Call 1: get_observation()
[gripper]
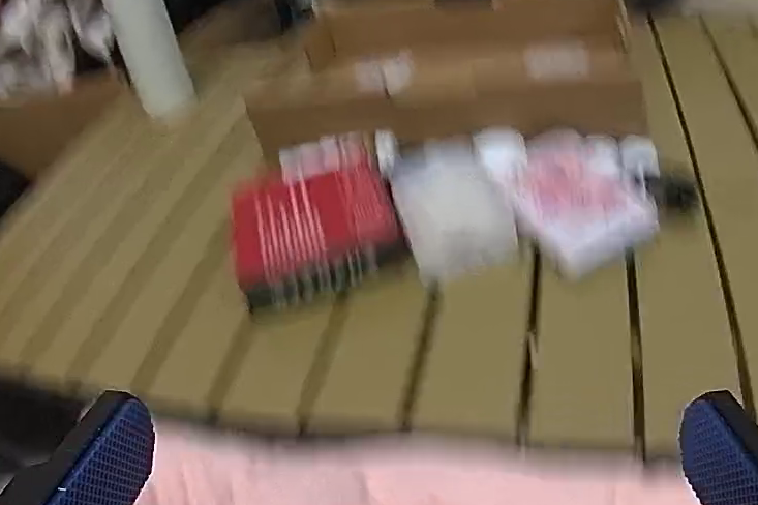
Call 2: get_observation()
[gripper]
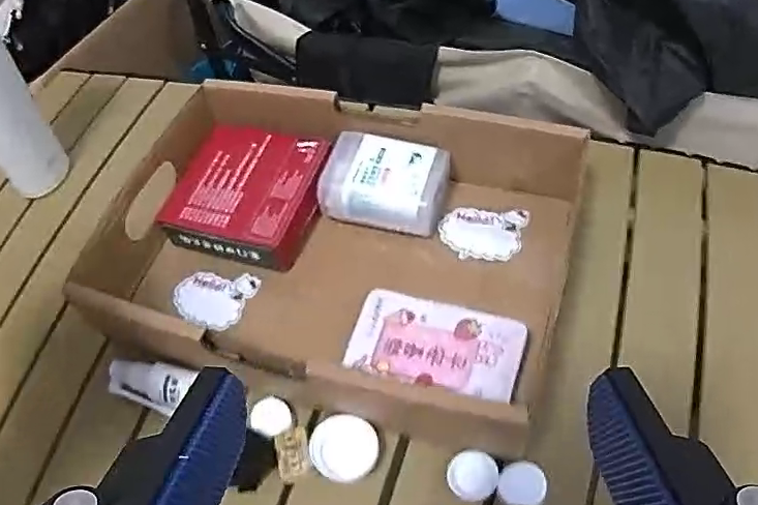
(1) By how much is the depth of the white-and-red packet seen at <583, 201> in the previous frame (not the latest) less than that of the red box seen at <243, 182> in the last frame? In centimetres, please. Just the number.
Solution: 6.0
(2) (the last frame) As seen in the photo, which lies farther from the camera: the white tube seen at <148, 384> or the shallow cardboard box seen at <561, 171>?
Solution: shallow cardboard box
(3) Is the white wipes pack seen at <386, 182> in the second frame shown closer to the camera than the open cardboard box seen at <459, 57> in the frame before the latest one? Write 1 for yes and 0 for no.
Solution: 1
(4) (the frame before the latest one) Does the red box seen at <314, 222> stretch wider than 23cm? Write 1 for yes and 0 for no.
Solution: 0
